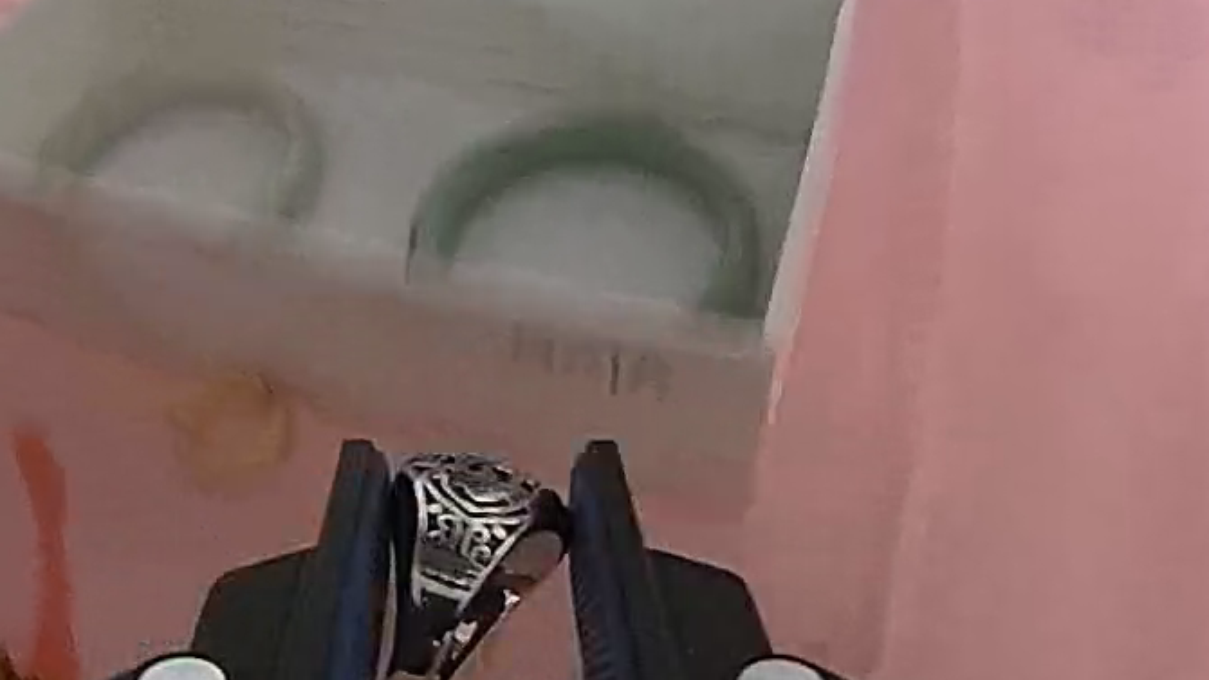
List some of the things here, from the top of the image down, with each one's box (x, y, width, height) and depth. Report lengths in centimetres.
1. green bangle: [38, 74, 287, 148], 27.3 cm
2. green bangle: [410, 115, 357, 206], 24.1 cm

